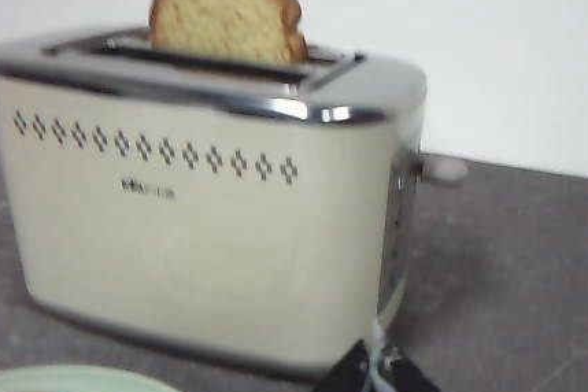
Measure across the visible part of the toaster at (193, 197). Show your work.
True span ≈ 17.6 cm
Edges: (178, 347), (208, 57)
Span in the image = √((208 - 178)² + (347 - 57)²) = 292 px
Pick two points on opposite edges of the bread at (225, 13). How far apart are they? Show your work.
True span ≈ 8.1 cm
Edges: (152, 3), (296, 23)
Span in the image = √((296 - 152)² + (23 - 3)²) = 145 px
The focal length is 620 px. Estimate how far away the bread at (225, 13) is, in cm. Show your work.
Distance from the camera = focal length · true span / span in the image = 620 · 8.1 / 145 = 34.6 cm
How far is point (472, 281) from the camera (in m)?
0.516
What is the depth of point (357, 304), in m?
0.361
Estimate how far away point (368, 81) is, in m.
0.348
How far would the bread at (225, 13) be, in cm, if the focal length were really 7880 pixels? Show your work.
Distance from the camera = focal length · true span / span in the image = 7880 · 8.1 / 145 = 440.2 cm
